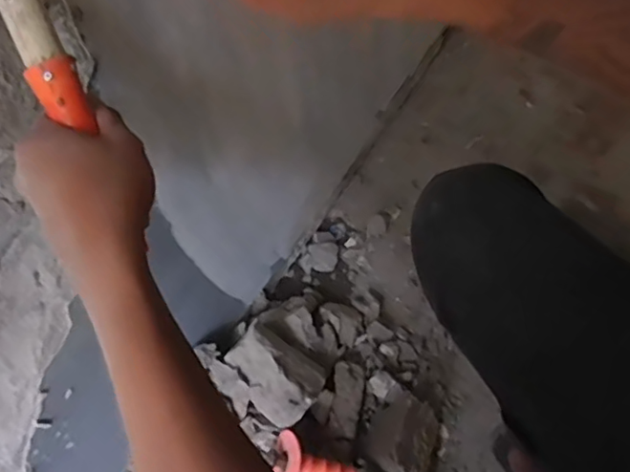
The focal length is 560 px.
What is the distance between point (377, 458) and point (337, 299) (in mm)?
263

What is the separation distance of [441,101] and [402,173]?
0.16 m

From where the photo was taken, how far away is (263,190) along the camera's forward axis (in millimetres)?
749

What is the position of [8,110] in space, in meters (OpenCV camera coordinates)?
(-0.220, -0.090, 0.405)

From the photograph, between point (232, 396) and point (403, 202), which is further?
point (403, 202)

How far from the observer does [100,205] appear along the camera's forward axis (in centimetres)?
31.5

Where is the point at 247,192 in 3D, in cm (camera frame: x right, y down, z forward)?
(-8.6, -5.6, 71.3)

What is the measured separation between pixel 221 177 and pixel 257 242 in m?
0.18

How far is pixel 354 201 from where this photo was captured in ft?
3.37

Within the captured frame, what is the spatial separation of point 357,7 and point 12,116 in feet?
0.90

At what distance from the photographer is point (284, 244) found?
0.91 metres

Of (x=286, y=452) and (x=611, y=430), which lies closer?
(x=611, y=430)

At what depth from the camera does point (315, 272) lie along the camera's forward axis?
0.95m

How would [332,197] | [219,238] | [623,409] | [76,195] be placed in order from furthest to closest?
[332,197], [219,238], [623,409], [76,195]

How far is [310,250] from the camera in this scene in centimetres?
95.9

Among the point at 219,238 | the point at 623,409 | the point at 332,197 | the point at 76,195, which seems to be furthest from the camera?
the point at 332,197

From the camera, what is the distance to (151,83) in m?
0.49

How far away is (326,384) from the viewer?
809 mm

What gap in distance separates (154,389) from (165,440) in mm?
26

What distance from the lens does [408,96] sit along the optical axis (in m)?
1.05

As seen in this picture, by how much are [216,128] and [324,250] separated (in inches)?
15.99

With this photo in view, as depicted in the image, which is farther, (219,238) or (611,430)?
(219,238)

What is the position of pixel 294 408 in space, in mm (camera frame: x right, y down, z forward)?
(-25, 218, 727)
